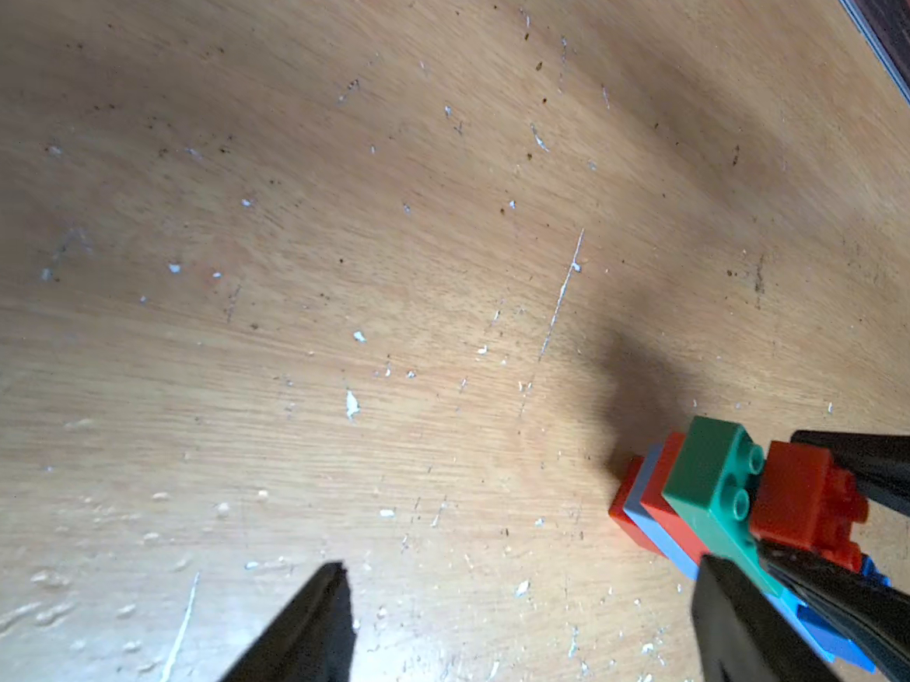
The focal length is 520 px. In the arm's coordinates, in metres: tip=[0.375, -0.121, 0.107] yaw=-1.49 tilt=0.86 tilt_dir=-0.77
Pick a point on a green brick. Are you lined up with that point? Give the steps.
Green brick: pixel (718, 469)
Where the gripper would land, going straight down: (317, 470)
Offset right in the picture ≈ 0.113 m
Offset up in the picture ≈ -0.005 m
Picture right, in the arm's axes = (cos(yaw), sin(yaw)) = (cos(-1.49), sin(-1.49)) = (0.081, -0.997)
Picture up, in the arm's axes = (-sin(yaw), cos(yaw)) = (0.997, 0.081)
Move = offset right × picture right + offset up × picture up = 0.113 × (0.081, -0.997) + (-0.005) × (0.997, 0.081) = (0.004, -0.113) m
Target = tip + move = (0.375, -0.121) + (0.004, -0.113) = (0.379, -0.234) m
Length of the move = √(0.004² + (-0.113)²) = 0.113 m
Lined up (within 0.02 m)? 0.113 ≥ 0.02, so no
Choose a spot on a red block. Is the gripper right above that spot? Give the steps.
Red block: pixel (806, 505)
Where the gripper would land, going straight down: (317, 470)
Offset right in the picture ≈ 0.125 m
Offset up in the picture ≈ -0.013 m
Picture right, in the arm's axes = (cos(yaw), sin(yaw)) = (cos(-1.49), sin(-1.49)) = (0.081, -0.997)
Picture up, in the arm's axes = (-sin(yaw), cos(yaw)) = (0.997, 0.081)
Move = offset right × picture right + offset up × picture up = 0.125 × (0.081, -0.997) + (-0.013) × (0.997, 0.081) = (-0.003, -0.126) m
Target = tip + move = (0.375, -0.121) + (-0.003, -0.126) = (0.372, -0.247) m
Length of the move = √((-0.003)² + (-0.126)²) = 0.126 m
Lined up (within 0.02 m)? 0.126 ≥ 0.02, so no
